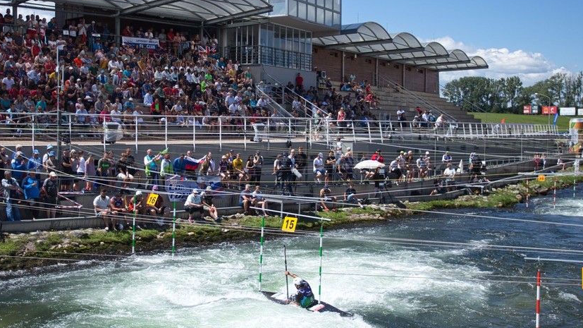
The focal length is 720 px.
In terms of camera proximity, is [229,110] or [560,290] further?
[229,110]

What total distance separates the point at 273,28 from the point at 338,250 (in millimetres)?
23715

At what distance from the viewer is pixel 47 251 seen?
1898 cm

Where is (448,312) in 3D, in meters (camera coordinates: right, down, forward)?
(3.54, 3.34, 16.32)

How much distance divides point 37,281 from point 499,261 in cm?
1316

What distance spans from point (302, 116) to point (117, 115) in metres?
16.1

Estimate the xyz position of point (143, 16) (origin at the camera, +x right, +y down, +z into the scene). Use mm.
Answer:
(-8112, -8067, 39456)

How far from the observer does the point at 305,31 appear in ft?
152

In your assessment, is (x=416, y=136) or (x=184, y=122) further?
(x=416, y=136)

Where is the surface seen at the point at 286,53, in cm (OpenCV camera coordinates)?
(-31, -667, 4407)

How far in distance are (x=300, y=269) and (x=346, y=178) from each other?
1040cm

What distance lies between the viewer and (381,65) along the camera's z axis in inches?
2383

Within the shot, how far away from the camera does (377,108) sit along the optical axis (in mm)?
48780

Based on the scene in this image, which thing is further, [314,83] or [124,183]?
[314,83]

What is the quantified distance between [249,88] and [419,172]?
31.7 ft

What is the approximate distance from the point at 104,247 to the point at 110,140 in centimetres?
527

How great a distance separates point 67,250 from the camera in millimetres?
19410

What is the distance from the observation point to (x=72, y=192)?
69.8 feet

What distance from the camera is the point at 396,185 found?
3203cm

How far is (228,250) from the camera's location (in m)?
21.9

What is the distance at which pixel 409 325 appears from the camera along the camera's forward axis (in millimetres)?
15262

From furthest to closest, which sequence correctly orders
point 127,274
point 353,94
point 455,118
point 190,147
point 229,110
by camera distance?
1. point 455,118
2. point 353,94
3. point 229,110
4. point 190,147
5. point 127,274

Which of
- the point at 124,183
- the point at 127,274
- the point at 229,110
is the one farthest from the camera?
the point at 229,110
